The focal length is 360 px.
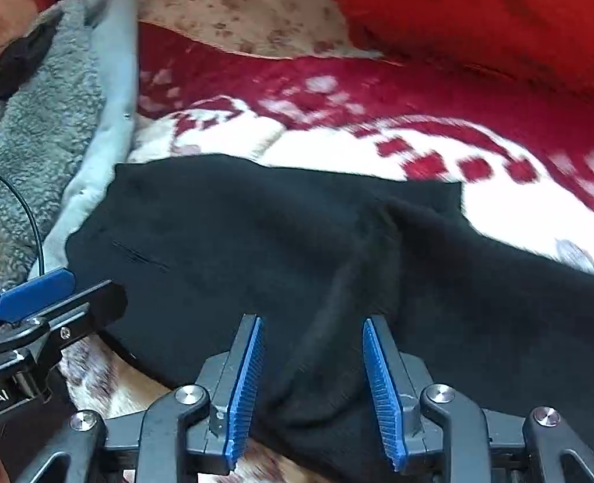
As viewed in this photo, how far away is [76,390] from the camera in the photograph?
233 mm

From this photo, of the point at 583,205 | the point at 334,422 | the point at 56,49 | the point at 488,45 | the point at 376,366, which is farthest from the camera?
the point at 56,49

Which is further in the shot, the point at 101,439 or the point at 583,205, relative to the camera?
the point at 583,205

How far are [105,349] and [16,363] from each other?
0.510ft

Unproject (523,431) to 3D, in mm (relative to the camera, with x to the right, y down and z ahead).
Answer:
(52, 45, 62)

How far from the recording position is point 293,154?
0.259 m

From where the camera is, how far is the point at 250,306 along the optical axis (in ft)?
0.603

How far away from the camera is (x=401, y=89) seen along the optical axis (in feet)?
0.891

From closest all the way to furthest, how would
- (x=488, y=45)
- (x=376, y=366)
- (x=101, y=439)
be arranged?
(x=101, y=439), (x=376, y=366), (x=488, y=45)

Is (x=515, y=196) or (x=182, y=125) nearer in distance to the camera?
(x=515, y=196)

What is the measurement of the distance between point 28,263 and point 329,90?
35.8 centimetres

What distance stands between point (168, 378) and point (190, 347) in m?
0.021

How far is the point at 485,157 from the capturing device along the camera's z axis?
0.203 meters

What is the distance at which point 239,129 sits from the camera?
308 mm

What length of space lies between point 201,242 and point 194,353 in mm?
70

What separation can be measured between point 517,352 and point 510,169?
0.122 meters

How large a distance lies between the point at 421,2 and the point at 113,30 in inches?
16.61

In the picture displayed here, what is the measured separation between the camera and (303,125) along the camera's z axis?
0.278 metres

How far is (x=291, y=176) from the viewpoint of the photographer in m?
0.212

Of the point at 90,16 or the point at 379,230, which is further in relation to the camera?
the point at 90,16

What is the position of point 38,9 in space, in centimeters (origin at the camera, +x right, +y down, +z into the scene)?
(-67.2, -59.1, 59.6)

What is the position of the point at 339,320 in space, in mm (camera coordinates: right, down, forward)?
(17, 33, 145)

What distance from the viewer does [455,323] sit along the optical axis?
0.442 feet
